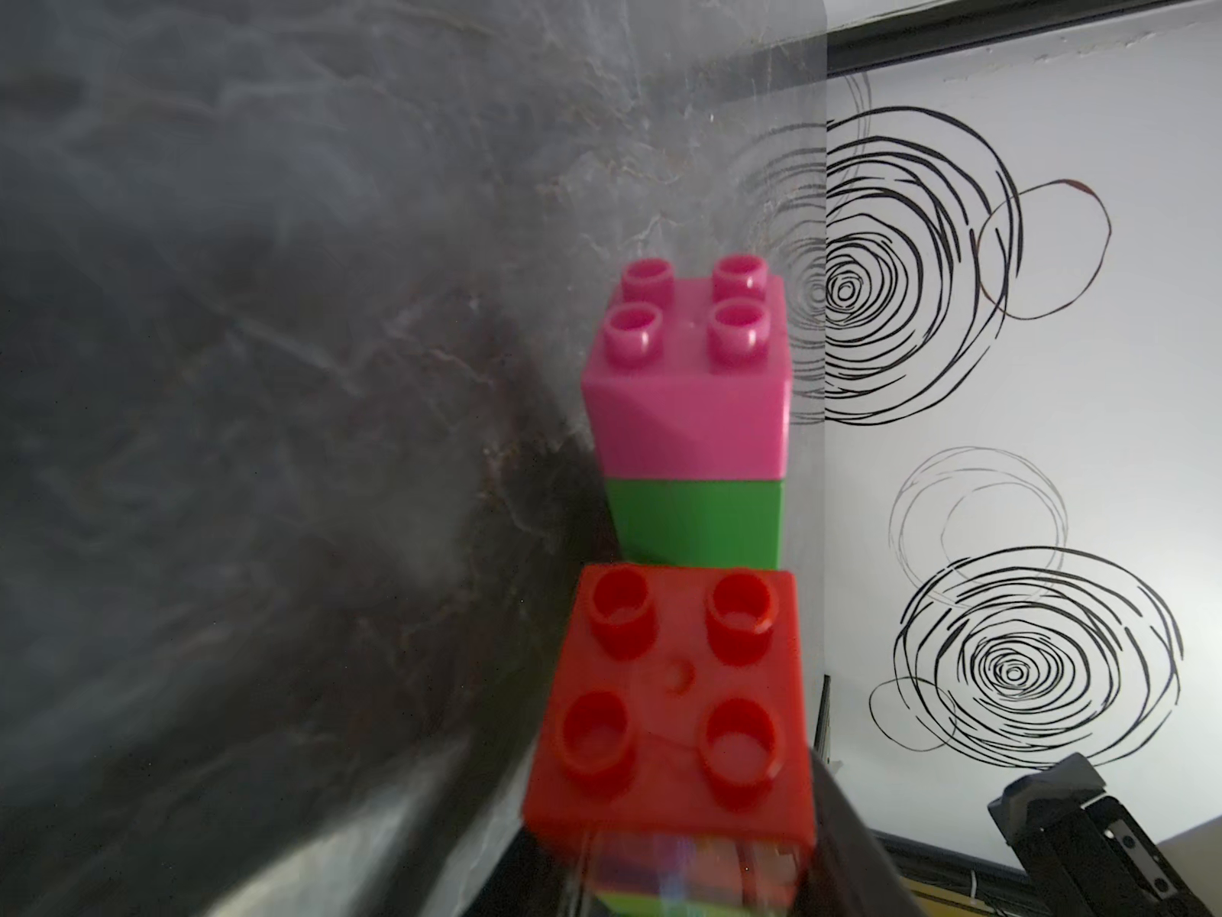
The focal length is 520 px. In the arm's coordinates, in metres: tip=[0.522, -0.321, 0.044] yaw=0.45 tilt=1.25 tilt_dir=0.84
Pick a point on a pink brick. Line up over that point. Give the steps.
Pink brick: pixel (686, 377)
Where the gripper would land: (552, 721)
Error right in the picture ≈ -0.018 m, after correcting for the viewing angle (in raw pixels, the point is right of the landing spot)
Error up in the picture ≈ 0.063 m
Picture right, in the arm's axes = (cos(yaw), sin(yaw)) = (cos(0.45), sin(0.45)) = (0.900, 0.435)
Picture up, in the arm's axes = (-sin(yaw), cos(yaw)) = (-0.435, 0.900)
Move = error right × picture right + error up × picture up = -0.018 × (0.900, 0.435) + 0.063 × (-0.435, 0.900) = (-0.044, 0.049) m
Goal = tip + move = (0.522, -0.321) + (-0.044, 0.049) = (0.478, -0.272) m
Length of the move = √((-0.044)² + 0.049²) = 0.066 m
Lined up before the move (within 0.02 m)? 0.066 ≥ 0.02, so no
